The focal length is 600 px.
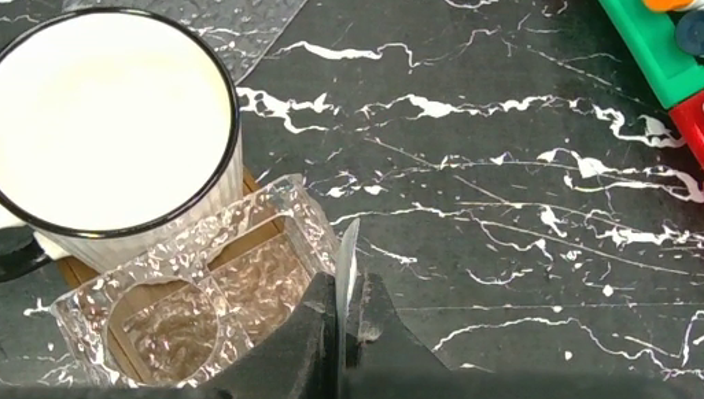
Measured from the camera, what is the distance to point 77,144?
0.21 metres

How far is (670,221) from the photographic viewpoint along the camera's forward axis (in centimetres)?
37.1

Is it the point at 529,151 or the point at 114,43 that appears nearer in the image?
the point at 114,43

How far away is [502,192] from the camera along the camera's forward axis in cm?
36.0

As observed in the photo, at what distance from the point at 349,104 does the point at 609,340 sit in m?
0.21

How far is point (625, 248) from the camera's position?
0.36 meters

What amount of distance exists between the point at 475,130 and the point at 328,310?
0.910 ft

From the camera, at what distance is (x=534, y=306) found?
1.111 ft

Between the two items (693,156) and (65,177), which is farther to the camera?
(693,156)

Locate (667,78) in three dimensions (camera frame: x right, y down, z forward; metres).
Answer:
(0.198, -0.076, 0.365)

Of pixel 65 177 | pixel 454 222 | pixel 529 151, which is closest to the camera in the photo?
pixel 65 177

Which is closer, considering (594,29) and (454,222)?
(454,222)

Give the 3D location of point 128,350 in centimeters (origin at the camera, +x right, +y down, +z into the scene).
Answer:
(-7.8, 5.3, 21.0)

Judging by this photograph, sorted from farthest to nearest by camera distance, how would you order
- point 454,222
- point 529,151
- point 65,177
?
1. point 529,151
2. point 454,222
3. point 65,177

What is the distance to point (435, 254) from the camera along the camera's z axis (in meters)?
0.34

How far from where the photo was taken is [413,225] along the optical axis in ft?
1.13

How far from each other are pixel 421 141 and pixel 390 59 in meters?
0.06

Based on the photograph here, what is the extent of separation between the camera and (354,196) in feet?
1.13

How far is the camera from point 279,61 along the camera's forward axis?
36.8cm

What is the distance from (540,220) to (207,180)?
8.78 inches

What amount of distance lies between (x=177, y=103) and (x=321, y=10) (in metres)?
0.19

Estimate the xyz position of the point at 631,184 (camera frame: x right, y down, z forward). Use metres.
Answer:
(0.181, -0.010, 0.376)

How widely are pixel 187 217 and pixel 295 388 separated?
0.458ft
